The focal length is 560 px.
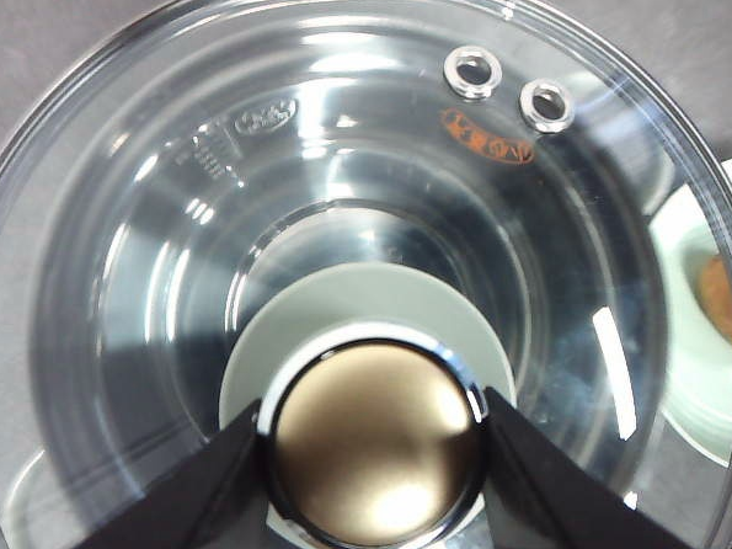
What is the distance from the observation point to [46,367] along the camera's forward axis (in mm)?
185

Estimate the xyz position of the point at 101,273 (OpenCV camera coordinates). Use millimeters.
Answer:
(-95, 0, 205)

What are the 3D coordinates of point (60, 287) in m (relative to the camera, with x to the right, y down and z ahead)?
(-0.101, 0.004, 0.190)

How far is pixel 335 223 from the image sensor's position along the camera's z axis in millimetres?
305

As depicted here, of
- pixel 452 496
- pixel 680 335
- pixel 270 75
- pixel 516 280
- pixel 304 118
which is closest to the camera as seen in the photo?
pixel 452 496

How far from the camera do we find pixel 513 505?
3.30 inches

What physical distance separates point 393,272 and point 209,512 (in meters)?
0.06

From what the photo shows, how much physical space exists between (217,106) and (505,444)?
0.16 metres

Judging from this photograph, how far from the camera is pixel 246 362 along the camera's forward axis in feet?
0.40

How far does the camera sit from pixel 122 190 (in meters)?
0.20

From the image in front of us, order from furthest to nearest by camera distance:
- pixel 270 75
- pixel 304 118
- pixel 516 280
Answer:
1. pixel 516 280
2. pixel 304 118
3. pixel 270 75

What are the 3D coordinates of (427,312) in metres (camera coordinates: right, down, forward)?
(0.013, 0.008, 0.119)

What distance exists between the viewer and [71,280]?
7.62 inches

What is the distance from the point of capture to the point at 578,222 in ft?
0.73

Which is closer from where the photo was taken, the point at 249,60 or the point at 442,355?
the point at 442,355

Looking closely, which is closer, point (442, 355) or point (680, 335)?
point (442, 355)

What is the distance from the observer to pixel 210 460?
0.08 m

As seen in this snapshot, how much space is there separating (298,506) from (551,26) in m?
0.15

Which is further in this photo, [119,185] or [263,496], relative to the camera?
[119,185]

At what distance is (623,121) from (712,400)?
0.844ft

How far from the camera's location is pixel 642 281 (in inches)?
8.30

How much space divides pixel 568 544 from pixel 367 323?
4.6 cm

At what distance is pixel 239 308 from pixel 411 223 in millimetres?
102
